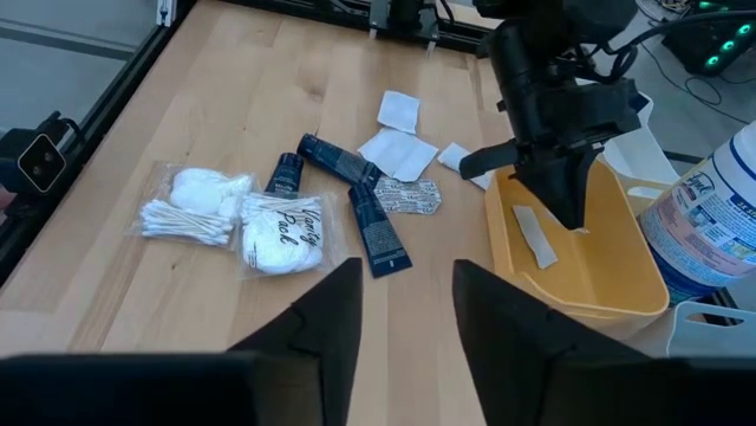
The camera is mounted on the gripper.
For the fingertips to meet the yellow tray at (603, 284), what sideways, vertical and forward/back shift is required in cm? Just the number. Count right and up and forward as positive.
24.0, -16.9, 27.1

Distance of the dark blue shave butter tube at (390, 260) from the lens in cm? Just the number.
40.0

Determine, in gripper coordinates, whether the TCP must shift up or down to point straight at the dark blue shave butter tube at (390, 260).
down

